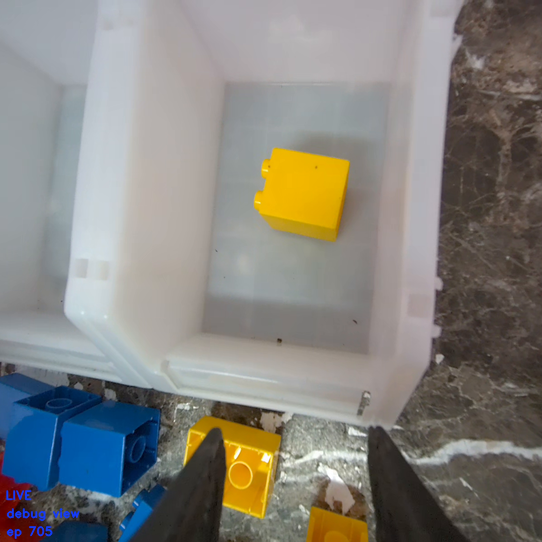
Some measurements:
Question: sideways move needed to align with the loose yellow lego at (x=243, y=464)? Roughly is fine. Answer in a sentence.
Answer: The side-to-side move that centers the gripper on the loose yellow lego at (x=243, y=464) is 26 millimetres to the left.

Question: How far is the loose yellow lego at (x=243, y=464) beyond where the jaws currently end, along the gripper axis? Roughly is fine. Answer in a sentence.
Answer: The approach-axis offset between the TCP and the loose yellow lego at (x=243, y=464) is 39 millimetres.

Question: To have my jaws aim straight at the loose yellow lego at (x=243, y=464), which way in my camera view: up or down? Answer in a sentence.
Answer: To point straight at the loose yellow lego at (x=243, y=464), the robot's hand shifts in its camera picture down.

